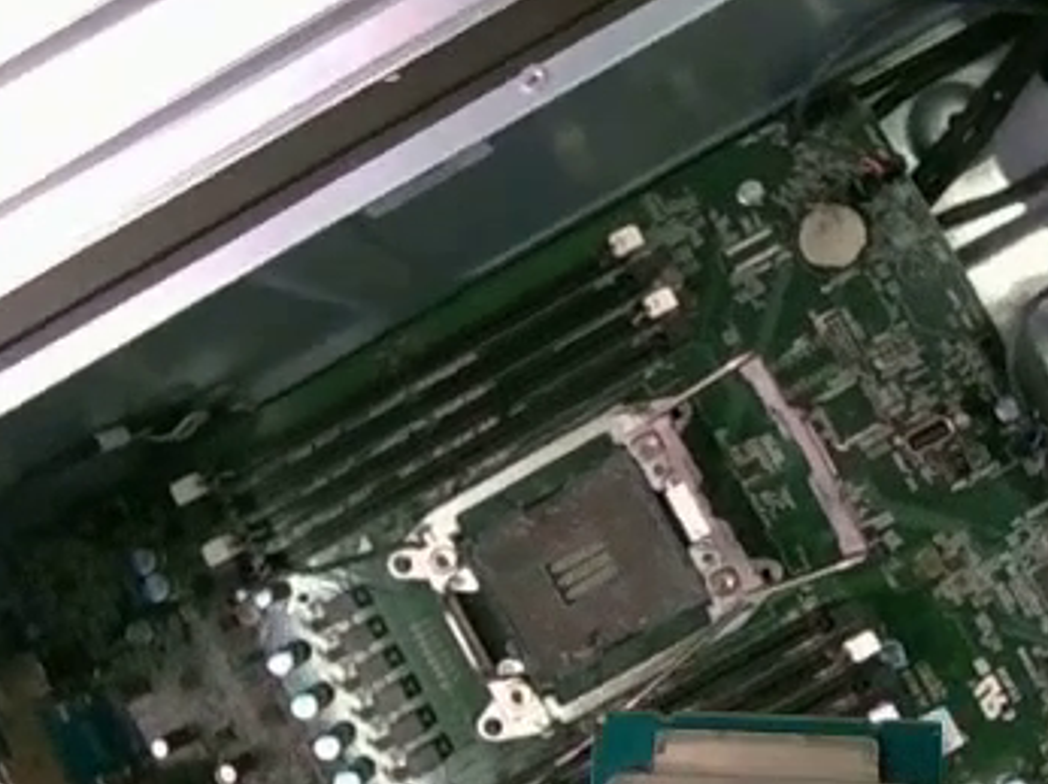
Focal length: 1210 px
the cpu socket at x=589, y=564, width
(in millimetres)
76 mm
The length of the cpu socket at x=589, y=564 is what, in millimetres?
123 mm
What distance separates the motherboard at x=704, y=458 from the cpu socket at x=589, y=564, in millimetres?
47 mm
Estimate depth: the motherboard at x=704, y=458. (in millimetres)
365 mm
